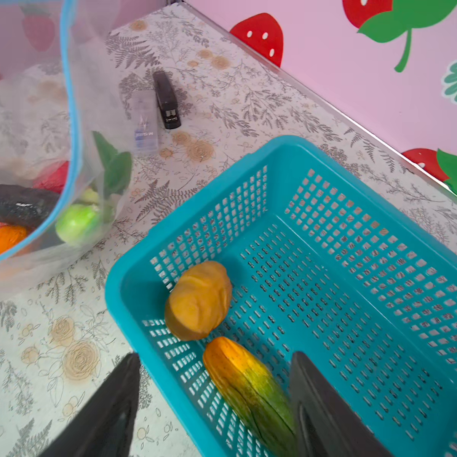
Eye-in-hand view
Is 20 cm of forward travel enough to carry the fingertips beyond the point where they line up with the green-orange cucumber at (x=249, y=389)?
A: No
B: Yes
B

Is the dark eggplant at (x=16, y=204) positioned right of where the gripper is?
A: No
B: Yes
A

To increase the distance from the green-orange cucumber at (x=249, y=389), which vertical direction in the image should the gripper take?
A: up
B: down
A

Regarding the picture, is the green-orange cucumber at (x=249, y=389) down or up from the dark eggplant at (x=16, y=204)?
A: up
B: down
B

